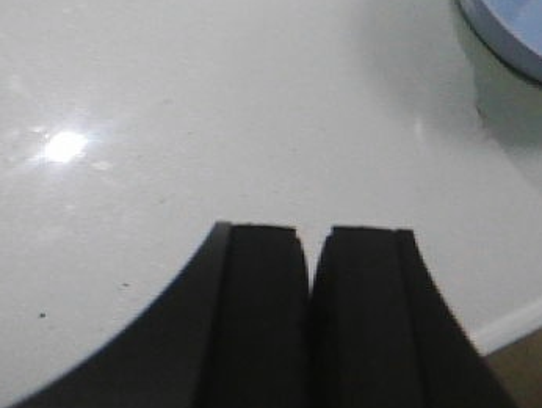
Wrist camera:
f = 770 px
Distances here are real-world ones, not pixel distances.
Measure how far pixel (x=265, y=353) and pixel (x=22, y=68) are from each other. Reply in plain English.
~0.36 m
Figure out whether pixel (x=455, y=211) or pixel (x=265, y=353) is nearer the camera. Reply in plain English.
The nearer one is pixel (x=265, y=353).
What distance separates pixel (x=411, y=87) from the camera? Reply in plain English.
Around 0.39 m.
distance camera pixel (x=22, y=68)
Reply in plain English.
The camera is 0.41 m from pixel (x=22, y=68).
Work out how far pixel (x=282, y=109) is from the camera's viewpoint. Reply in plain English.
About 0.39 m from the camera.
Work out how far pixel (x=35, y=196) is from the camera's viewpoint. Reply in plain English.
Estimated at 0.38 m.
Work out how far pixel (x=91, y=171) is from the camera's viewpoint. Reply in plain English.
0.38 m.
